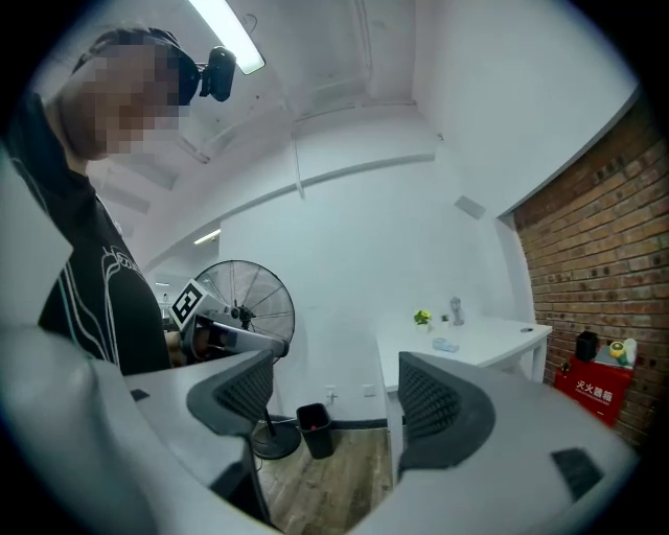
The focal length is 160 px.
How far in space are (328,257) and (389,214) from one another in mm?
559

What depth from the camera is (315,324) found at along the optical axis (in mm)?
1100

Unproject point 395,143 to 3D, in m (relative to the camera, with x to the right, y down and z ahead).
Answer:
(0.543, -1.121, 1.139)

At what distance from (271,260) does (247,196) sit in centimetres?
71.7

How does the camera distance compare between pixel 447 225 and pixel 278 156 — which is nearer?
pixel 447 225

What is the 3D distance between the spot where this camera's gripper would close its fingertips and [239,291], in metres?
0.994

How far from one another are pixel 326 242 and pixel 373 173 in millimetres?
718

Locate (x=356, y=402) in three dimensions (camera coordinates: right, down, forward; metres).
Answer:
(0.164, 0.986, 0.955)

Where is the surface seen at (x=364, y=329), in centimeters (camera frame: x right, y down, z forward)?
(20.2, 41.5, 103.3)

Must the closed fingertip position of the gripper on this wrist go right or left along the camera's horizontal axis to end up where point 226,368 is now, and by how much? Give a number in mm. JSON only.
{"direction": "left", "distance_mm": 41}

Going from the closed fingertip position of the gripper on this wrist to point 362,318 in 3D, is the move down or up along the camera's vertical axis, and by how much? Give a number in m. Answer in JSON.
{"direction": "down", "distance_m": 0.283}

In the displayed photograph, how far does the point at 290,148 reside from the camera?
1342mm

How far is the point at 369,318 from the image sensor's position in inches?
40.89

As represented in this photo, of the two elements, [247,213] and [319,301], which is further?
[247,213]

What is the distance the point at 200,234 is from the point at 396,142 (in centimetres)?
228.8

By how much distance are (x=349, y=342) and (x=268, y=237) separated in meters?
1.057

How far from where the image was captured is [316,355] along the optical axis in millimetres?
1065

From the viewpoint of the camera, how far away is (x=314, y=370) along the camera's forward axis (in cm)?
105.0

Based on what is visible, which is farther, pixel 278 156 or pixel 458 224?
pixel 278 156

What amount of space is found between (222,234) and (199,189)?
3.059ft

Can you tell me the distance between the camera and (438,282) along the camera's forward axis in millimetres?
979

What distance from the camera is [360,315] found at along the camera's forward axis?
1.053 m

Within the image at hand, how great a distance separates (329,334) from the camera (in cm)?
107.0

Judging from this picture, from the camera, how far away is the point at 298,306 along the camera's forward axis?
114.1 cm

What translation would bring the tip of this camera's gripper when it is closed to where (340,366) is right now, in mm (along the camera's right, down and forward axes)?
(47, 639, 916)
